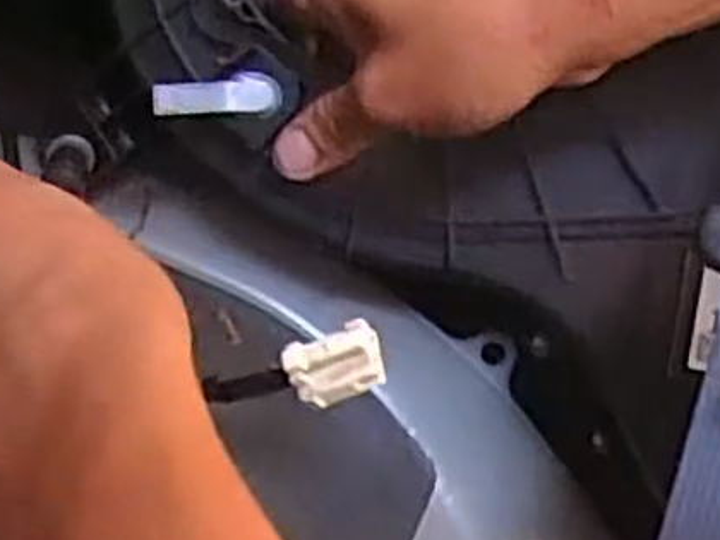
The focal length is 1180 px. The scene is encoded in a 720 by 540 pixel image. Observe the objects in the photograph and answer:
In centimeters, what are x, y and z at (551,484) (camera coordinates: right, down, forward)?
(7.3, 8.2, 45.9)

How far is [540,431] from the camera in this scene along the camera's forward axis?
0.458 m

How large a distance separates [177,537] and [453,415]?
0.304m

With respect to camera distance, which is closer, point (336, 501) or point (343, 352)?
point (343, 352)

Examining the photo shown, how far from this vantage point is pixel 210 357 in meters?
0.452

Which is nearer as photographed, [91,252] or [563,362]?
[91,252]

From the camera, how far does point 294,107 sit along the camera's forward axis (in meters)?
0.408

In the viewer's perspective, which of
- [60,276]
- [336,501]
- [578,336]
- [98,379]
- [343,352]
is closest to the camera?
[98,379]

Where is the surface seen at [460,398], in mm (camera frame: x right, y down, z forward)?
(38, 49, 455)

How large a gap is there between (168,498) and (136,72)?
28.2 cm

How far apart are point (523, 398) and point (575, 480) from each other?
0.037 meters

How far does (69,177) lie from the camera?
44.0 centimetres

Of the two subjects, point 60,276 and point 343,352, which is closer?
point 60,276

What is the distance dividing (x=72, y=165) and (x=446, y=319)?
0.153m

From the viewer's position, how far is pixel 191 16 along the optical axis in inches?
16.06

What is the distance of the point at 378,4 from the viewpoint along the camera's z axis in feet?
1.184

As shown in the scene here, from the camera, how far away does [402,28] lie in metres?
0.356

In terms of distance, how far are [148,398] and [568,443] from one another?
29.8cm

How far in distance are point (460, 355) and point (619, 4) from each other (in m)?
0.166

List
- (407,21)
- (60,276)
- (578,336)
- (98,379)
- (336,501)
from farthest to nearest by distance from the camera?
(578,336), (336,501), (407,21), (60,276), (98,379)

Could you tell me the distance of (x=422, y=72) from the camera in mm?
355

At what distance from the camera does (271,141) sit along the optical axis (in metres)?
0.411

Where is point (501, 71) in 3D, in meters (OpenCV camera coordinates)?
(0.042, -0.059, 0.347)
